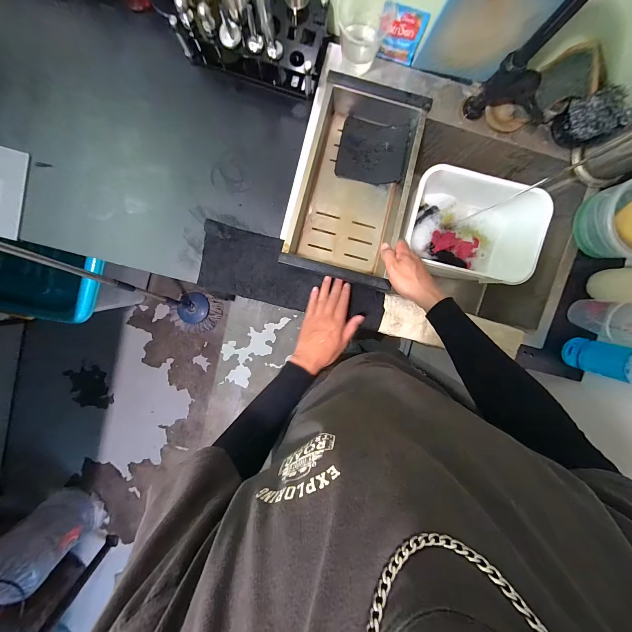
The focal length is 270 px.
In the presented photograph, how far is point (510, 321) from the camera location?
2.138ft

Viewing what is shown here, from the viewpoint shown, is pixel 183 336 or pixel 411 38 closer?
pixel 411 38

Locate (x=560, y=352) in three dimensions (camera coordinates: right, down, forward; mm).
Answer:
(529, 78, 584)

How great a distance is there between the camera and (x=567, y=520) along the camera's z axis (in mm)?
170

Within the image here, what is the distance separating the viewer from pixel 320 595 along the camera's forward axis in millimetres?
141

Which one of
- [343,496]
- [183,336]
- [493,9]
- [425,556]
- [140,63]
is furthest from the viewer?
[183,336]

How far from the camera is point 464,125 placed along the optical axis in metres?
0.52

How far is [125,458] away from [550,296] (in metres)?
2.02

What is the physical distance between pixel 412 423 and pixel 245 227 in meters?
0.45

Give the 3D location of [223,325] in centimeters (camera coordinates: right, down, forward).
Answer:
(-50.5, 5.4, 146.7)

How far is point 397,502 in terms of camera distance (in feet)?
0.59

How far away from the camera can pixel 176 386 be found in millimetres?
1501

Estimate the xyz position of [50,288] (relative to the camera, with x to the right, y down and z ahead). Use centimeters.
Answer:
(-94.2, -9.8, 95.7)

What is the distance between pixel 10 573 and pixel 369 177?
198.3cm

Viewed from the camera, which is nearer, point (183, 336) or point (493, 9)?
point (493, 9)

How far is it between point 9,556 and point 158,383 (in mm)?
858

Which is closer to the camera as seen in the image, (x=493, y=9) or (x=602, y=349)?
(x=493, y=9)

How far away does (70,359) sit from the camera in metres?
1.49

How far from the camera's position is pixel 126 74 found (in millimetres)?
514

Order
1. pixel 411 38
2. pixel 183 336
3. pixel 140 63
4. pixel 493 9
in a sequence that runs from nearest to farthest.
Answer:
pixel 493 9 < pixel 411 38 < pixel 140 63 < pixel 183 336

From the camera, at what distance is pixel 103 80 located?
1.672 feet

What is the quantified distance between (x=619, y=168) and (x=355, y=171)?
48.5 cm

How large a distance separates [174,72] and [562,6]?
0.60 m
